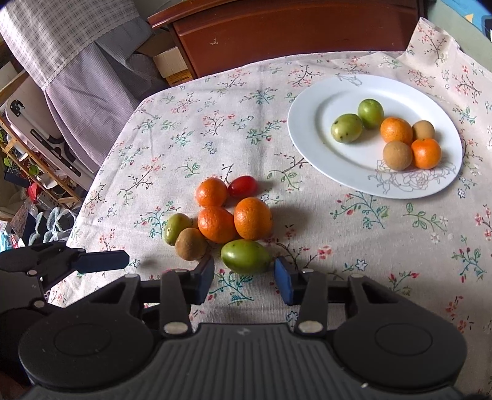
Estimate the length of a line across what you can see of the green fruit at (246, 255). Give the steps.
Physical size ≈ 2.2 cm
Endpoints: (243, 274), (249, 240)
Size in pixels = √((249 - 243)² + (274 - 240)²) = 35 px
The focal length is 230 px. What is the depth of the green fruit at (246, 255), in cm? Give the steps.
Distance = focal length · physical size / size in pixels = 230 · 2.2 / 35 = 14.5 cm
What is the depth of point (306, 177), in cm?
20.9
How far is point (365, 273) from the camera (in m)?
0.145
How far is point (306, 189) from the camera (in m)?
0.201
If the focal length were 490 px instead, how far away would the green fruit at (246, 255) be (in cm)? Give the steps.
Distance = focal length · physical size / size in pixels = 490 · 2.2 / 35 = 30.8 cm
